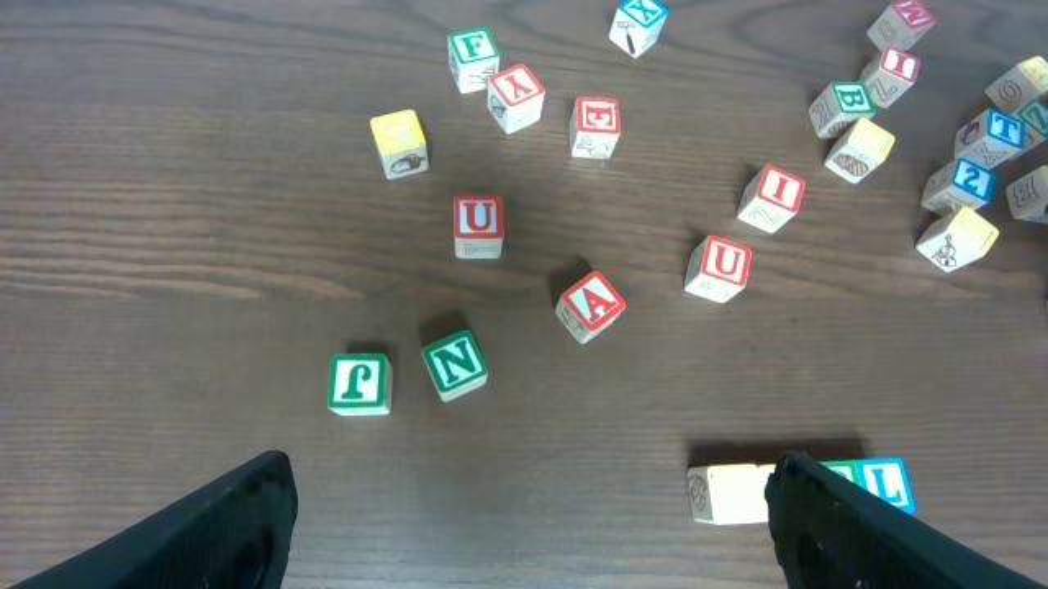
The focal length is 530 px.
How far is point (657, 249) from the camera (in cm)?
37.6
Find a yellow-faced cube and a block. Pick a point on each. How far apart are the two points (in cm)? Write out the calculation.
Yellow-faced cube: at (398, 133), depth ~ 35.3 cm
Block: at (591, 303), depth ~ 32.4 cm
Offset across the image ~ 16.8 cm
Depth offset = 35.3 - 32.4 = 2.9 cm
Straight-line distance = sqrt(offset across the image**2 + depth offset**2) = sqrt(16.8**2 + 2.9**2) = 17.0 cm
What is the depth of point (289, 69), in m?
0.400
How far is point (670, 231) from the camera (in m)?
0.383
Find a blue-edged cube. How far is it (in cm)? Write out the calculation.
Pixel: (958, 187)
Opposite edges: (953, 162), (961, 205)
Size in the image = sqrt((961 - 953)**2 + (205 - 162)**2) = 44 px
Physical size ~ 3.3 cm
Depth = focal length * physical size / size in the image = 530 * 3.3 / 44 = 39.8 cm
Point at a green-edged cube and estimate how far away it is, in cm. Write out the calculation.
Pixel: (456, 367)
Opposite edges: (442, 338), (468, 391)
Size in the image = sqrt((468 - 442)**2 + (391 - 338)**2) = 59 px
Physical size ~ 3.4 cm
Depth = focal length * physical size / size in the image = 530 * 3.4 / 59 = 30.5 cm
